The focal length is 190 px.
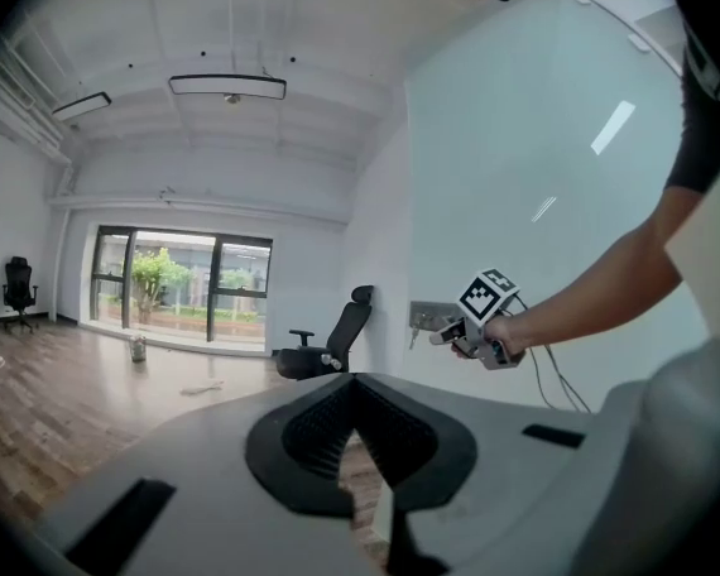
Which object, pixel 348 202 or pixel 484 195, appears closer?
pixel 484 195

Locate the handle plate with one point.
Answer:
(427, 315)

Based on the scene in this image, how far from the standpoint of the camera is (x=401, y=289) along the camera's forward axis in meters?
1.31

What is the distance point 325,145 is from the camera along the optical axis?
96.76 inches

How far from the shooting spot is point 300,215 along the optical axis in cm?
233.2

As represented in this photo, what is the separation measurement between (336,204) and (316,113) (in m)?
1.28

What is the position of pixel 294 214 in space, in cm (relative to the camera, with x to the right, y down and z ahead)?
(-84.4, -96.2, 228.8)

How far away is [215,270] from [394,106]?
125.25 inches

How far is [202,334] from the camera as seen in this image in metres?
2.39

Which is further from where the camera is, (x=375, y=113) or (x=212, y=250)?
(x=212, y=250)

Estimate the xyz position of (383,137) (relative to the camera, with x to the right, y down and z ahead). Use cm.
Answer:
(26.8, -162.2, 170.6)

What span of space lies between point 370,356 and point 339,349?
0.32 meters

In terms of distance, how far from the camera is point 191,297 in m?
2.33

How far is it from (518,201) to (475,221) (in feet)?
0.53

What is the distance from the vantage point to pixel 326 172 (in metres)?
2.61

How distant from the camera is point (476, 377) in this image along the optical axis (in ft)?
1.82

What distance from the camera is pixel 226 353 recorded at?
232.9cm

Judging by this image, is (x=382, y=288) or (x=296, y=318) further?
(x=296, y=318)
